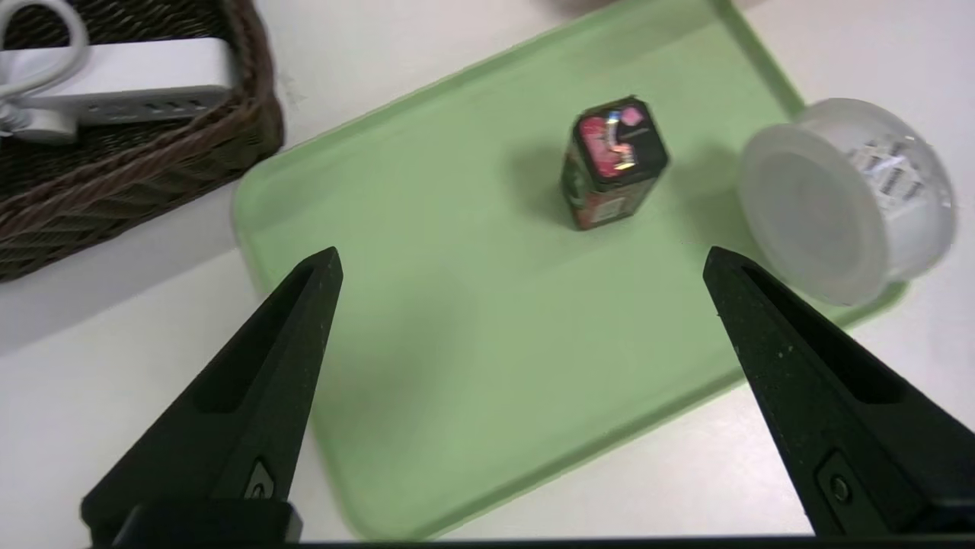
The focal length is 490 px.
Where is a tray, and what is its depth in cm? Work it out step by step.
Pixel: (487, 305)
Opposite edges: (463, 70), (632, 436)
Span in the image = √((632 − 463)² + (436 − 70)²) = 403 px
Actual span ≈ 27.4 cm
Depth = focal length × actual span / span in the image = 490 × 27.4 / 403 = 33.3 cm
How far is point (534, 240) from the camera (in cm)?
33.0
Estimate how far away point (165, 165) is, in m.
0.254
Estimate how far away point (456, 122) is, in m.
0.354
